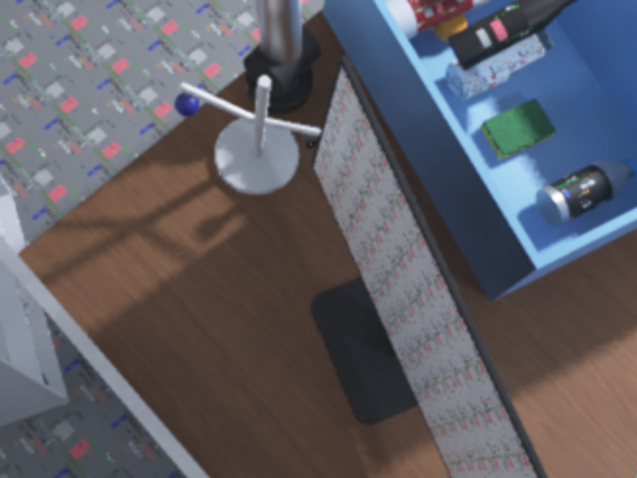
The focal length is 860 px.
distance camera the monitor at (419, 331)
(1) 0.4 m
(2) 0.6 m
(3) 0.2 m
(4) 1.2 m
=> (4)
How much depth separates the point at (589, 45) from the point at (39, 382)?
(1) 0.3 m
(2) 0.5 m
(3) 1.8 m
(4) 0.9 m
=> (1)
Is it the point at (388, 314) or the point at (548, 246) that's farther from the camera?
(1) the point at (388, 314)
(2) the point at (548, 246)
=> (2)
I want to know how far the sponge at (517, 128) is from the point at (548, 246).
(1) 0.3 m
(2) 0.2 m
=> (2)
